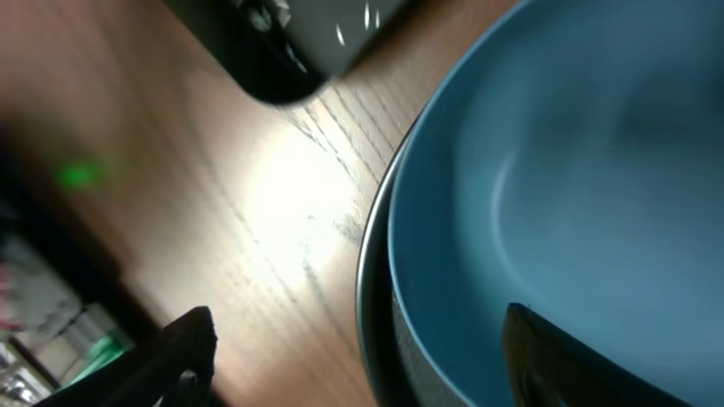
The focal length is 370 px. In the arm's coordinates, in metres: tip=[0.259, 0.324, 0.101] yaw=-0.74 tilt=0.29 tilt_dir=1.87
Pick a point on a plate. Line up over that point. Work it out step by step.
Plate: pixel (557, 214)
Spot straight below the gripper: (397, 243)
Error right in the image ≈ 0.070 m
Error up in the image ≈ 0.007 m
Image right, in the arm's axes = (cos(yaw), sin(yaw)) = (cos(-0.74), sin(-0.74)) = (0.738, -0.674)
Image up, in the arm's axes = (-sin(yaw), cos(yaw)) = (0.674, 0.738)
Move = error right * image right + error up * image up = 0.070 * (0.738, -0.674) + 0.007 * (0.674, 0.738) = (0.056, -0.042) m
Target = tip + move = (0.259, 0.324) + (0.056, -0.042) = (0.315, 0.282) m
Distance to move = sqrt(0.056^2 + (-0.042)^2) = 0.070 m
Lined up before moving (within 0.02 m)? 0.070 >= 0.02, so no
